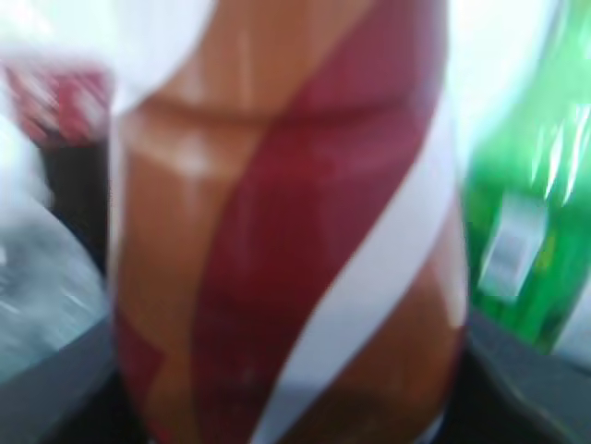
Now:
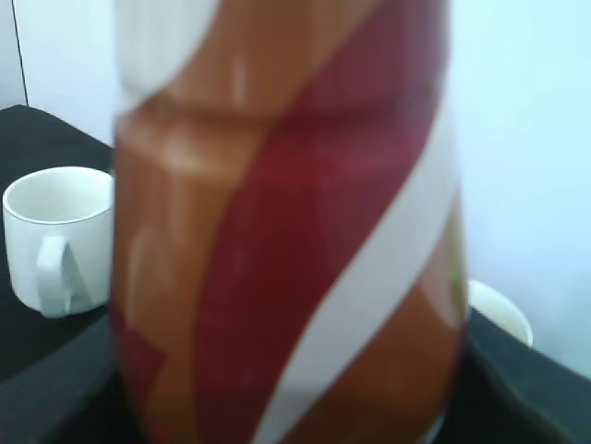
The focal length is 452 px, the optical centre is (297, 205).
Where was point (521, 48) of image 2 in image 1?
out of view
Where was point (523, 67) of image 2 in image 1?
out of view
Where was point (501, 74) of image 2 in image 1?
out of view
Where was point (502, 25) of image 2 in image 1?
out of view
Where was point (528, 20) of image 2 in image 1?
out of view
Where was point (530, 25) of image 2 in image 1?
out of view
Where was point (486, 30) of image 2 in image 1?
out of view
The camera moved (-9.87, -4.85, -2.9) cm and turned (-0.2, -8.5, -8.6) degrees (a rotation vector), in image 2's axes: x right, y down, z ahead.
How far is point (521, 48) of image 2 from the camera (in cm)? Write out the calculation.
Match in image 1: out of view, so can't triangulate
Estimated depth ≈ 31.9 cm
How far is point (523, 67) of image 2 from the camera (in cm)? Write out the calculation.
Match in image 1: out of view, so can't triangulate
Estimated depth ≈ 32.4 cm
